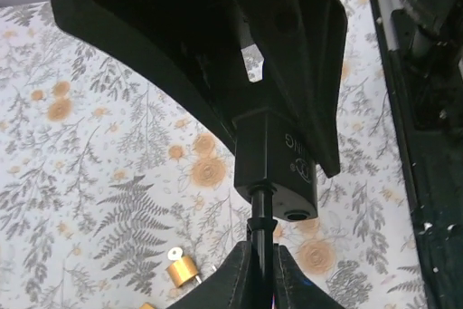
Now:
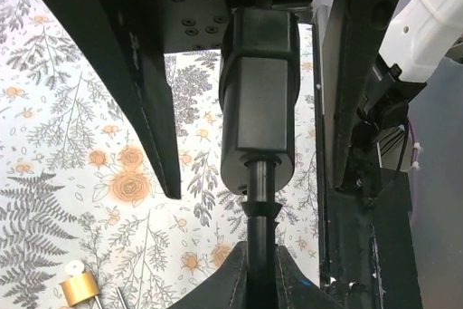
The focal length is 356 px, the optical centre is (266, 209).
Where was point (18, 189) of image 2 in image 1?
[119, 195]
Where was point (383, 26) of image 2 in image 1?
moved
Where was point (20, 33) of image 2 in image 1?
[94, 60]
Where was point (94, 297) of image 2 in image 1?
[195, 277]
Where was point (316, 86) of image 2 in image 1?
[377, 21]
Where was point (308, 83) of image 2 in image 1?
[367, 21]
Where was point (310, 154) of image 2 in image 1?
[381, 97]
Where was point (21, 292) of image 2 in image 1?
[138, 280]
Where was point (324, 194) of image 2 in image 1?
[404, 135]
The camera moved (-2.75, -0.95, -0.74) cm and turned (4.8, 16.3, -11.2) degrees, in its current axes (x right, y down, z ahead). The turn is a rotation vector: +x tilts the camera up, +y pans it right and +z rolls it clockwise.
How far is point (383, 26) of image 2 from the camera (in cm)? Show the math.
Same point in image 1: it moved, so can't triangulate
Estimated depth: about 12.8 cm
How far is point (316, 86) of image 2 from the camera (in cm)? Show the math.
Same point in image 1: (377, 21)
Lens distortion: small
With the camera's turn undone = (377, 21) rotated by (-4.8, -16.3, 11.2) degrees = (299, 80)
Parallax in x = 299 - 316 = -17 px
Pixels from centre = 299 - 266 = 33 px
Depth = (focal length * move right - pixels from centre * move ahead) / parallax = (356 * (-2.75) - 33 * (-0.74)) / (-17) = (-979 - (-24.42)) / (-17) = -954.58 / (-17) = 56.2 cm
